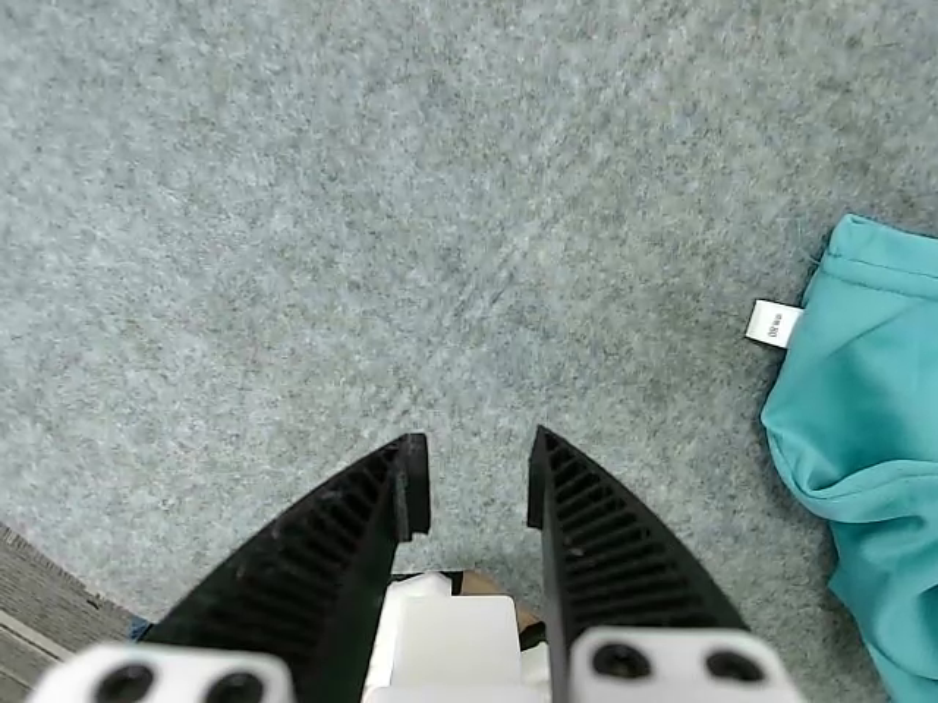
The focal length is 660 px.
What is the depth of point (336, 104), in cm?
21.8
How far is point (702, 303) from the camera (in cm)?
23.4
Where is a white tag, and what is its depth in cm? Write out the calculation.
Location: (773, 324)
Endpoints: (766, 343), (779, 304)
Size in pixels = sqrt((779 - 766)^2 + (343 - 304)^2) = 41 px
Physical size ≈ 1.4 cm
Distance = focal length * physical size / size in pixels = 660 * 1.4 / 41 = 22.5 cm
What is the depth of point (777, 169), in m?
0.22
